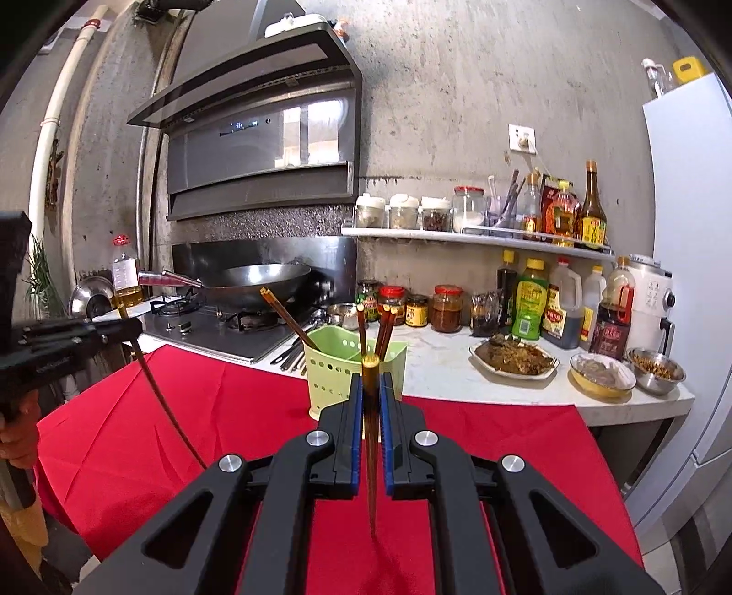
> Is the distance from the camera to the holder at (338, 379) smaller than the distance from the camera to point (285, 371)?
yes
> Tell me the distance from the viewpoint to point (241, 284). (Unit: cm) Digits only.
89.9
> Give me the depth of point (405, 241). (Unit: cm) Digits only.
85.1
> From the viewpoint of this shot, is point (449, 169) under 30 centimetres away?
no
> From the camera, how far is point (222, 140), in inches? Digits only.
32.3
